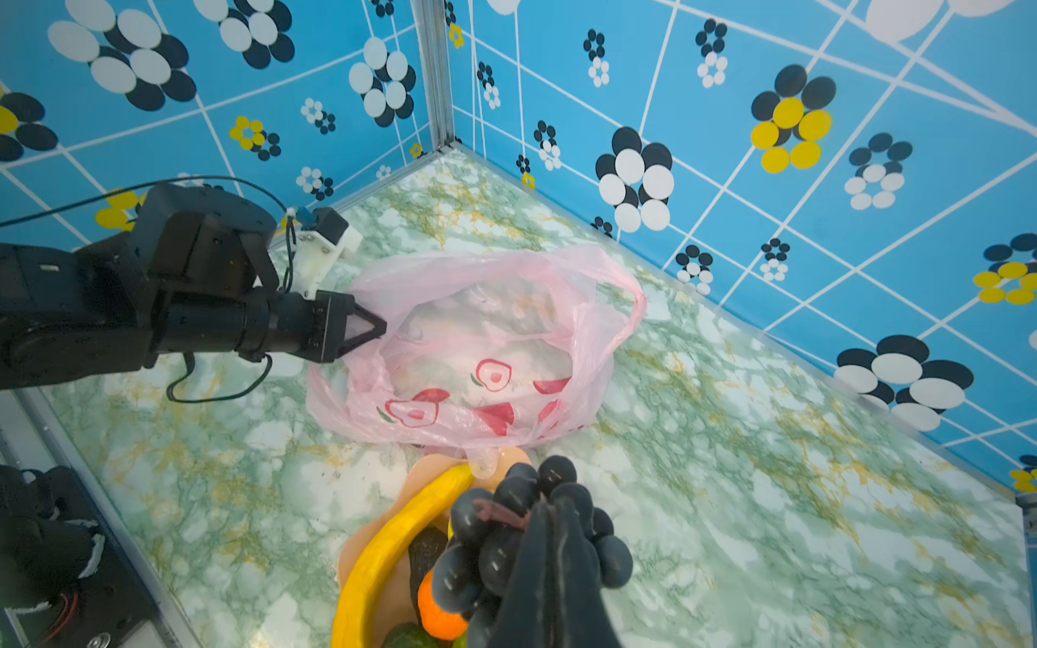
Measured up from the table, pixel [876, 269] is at 0.164m.
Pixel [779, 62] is 0.321m above the table.
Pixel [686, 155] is 0.180m above the table.
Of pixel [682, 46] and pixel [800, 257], pixel [682, 46] is higher.
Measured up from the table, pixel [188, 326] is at 0.210m.
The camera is 0.475m above the table.
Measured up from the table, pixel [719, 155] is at 0.200m.
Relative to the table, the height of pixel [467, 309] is 0.000m.
